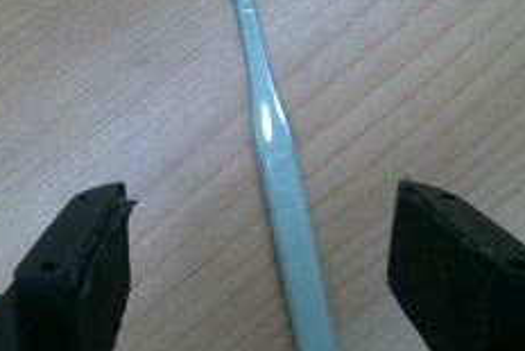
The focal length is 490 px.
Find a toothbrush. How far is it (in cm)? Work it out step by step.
Location: (286, 193)
Edges: (266, 192), (301, 185)
Size in the image = sqrt((301 - 266)^2 + (192 - 185)^2) = 36 px
Actual size ≈ 1.2 cm
Distance = focal length * actual size / size in the image = 490 * 1.2 / 36 = 16.3 cm
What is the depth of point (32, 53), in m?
0.17
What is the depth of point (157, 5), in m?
0.16
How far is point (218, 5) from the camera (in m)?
0.16
